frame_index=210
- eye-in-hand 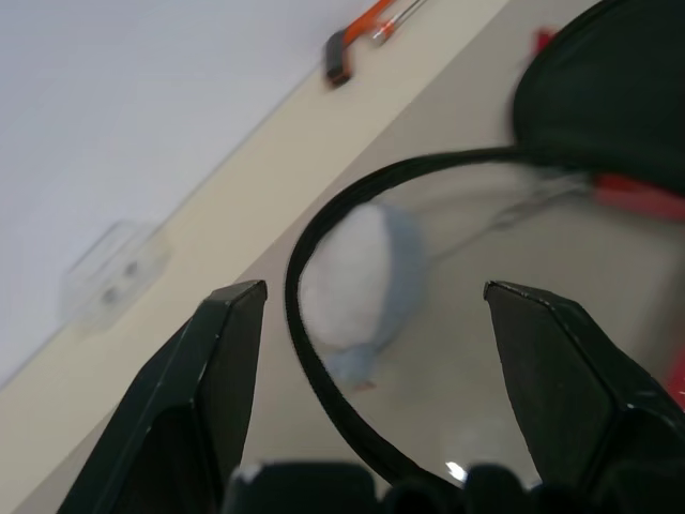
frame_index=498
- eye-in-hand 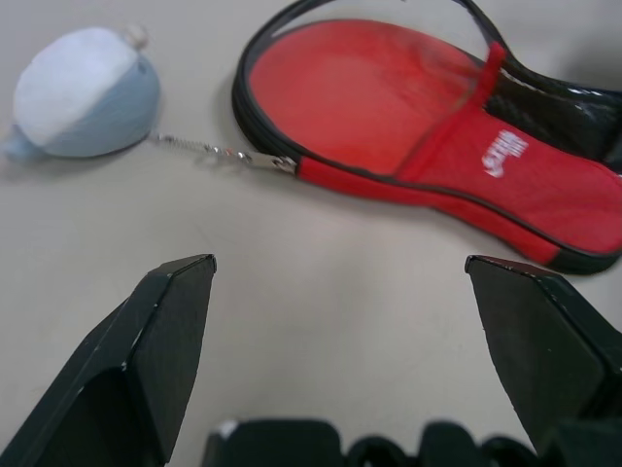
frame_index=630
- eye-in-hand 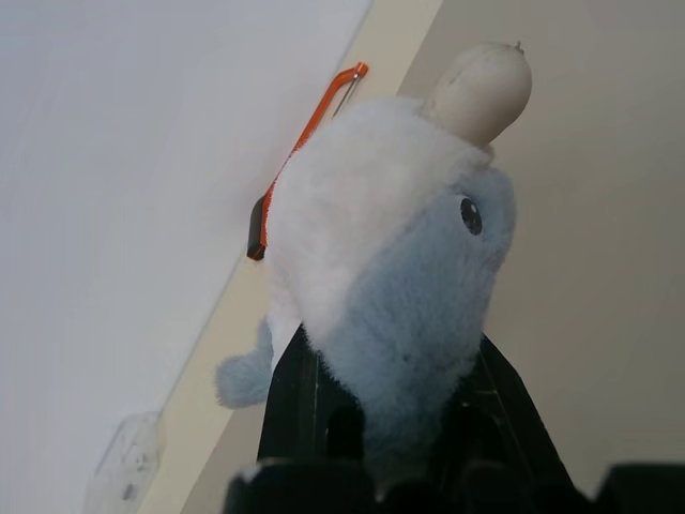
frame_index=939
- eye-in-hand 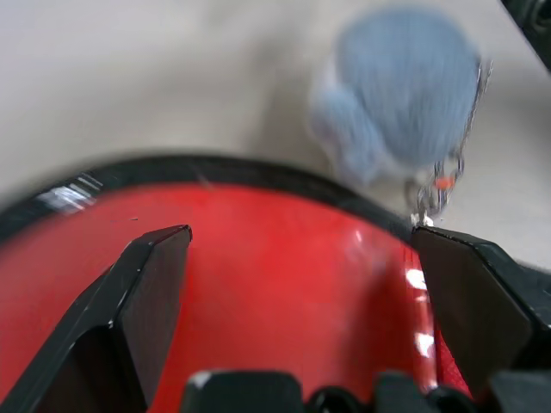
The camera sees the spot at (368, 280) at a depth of 5 inches.
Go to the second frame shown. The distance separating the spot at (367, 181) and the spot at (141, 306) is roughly 6 inches.
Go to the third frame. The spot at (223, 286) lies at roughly 24 inches from the camera.
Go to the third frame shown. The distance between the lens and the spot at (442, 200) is 3 inches.
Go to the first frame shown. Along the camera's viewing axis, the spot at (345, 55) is 19 inches out.
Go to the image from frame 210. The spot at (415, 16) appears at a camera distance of 18 inches.
